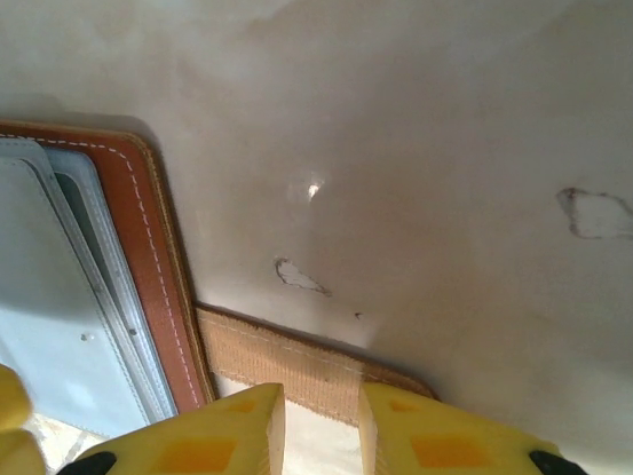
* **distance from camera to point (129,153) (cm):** 8.4
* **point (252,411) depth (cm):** 7.7
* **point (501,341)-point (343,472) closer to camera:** point (501,341)
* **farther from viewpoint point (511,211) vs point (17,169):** point (17,169)
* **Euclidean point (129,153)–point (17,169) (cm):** 2.6
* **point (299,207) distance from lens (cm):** 7.9
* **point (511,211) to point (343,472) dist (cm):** 8.8
